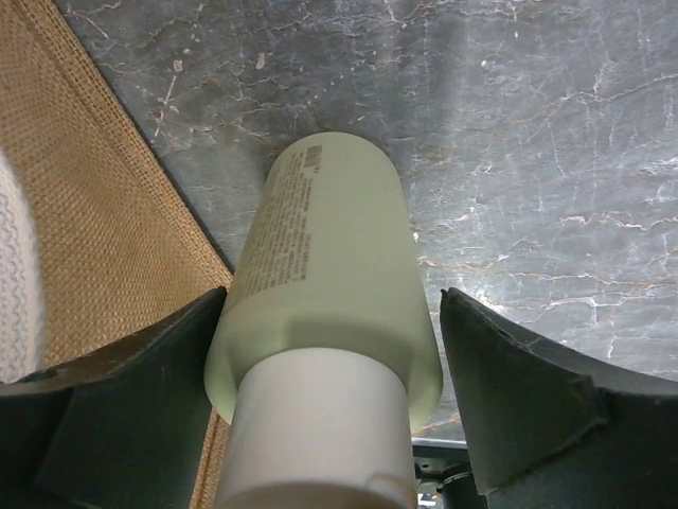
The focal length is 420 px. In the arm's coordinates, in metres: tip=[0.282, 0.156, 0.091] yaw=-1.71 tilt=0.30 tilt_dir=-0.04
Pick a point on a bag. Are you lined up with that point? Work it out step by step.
Bag: pixel (74, 191)
Where the gripper would land: (339, 199)
Gap right in the picture ~ -0.105 m
Gap up in the picture ~ 0.028 m
Picture right, in the arm's axes = (cos(yaw), sin(yaw)) = (cos(-1.71), sin(-1.71)) = (-0.139, -0.990)
Picture up, in the arm's axes = (-sin(yaw), cos(yaw)) = (0.990, -0.139)
Move = gap right * picture right + gap up * picture up = -0.105 * (-0.139, -0.990) + 0.028 * (0.990, -0.139) = (0.042, 0.100) m
New position = tip + move = (0.282, 0.156) + (0.042, 0.100) = (0.324, 0.256) m
Distance to move = sqrt(0.042**2 + 0.100**2) = 0.108 m
Lined up (within 0.02 m)? 0.108 >= 0.02, so no
